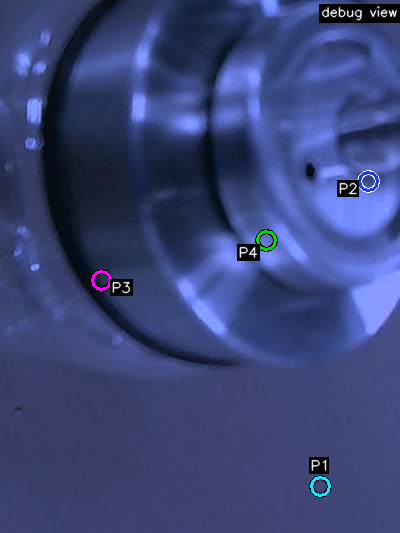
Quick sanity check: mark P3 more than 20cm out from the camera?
no
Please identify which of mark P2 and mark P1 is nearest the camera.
mark P2
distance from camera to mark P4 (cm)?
8.2cm
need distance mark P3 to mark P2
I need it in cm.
3.2cm
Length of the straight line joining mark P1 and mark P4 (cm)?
26.9cm
